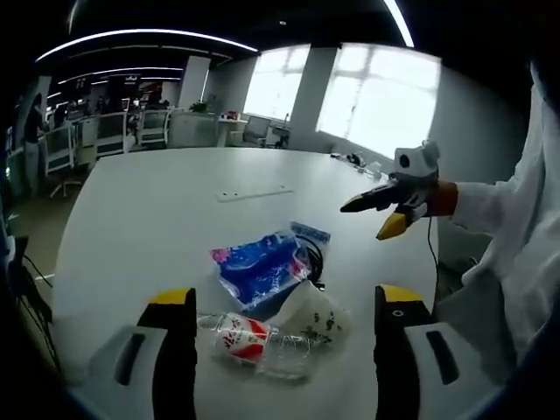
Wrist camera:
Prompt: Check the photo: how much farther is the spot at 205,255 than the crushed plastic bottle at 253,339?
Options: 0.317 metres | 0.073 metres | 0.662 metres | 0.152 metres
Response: 0.152 metres

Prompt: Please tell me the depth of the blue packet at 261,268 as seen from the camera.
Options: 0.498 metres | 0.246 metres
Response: 0.246 metres

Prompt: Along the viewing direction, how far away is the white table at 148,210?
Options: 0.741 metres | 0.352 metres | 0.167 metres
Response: 0.352 metres

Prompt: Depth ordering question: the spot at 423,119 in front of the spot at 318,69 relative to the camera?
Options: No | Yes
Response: Yes

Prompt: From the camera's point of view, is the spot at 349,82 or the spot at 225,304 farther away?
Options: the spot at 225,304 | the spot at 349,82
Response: the spot at 349,82

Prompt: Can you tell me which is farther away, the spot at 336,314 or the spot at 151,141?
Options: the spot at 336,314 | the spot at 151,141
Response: the spot at 151,141

